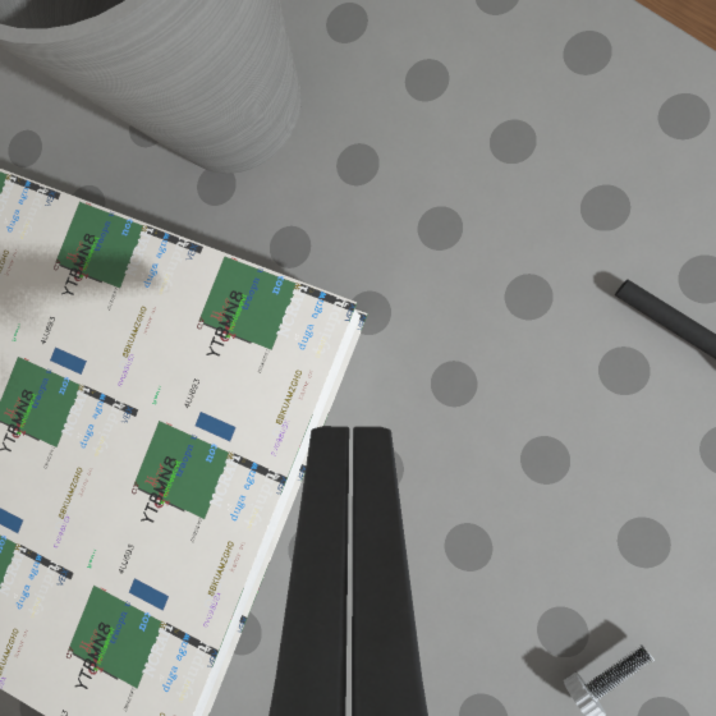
the bolt near column 604, row 683 from gripper fingertips: 11.9 cm.
sideways alignment to pixel column 693, row 215: Right: 10.6 cm.
distance from camera to pixel column 560, row 183: 16.5 cm.
pixel column 560, row 183 left/right of gripper: Right.
left or right from the fingertips to pixel column 248, row 30: Left.
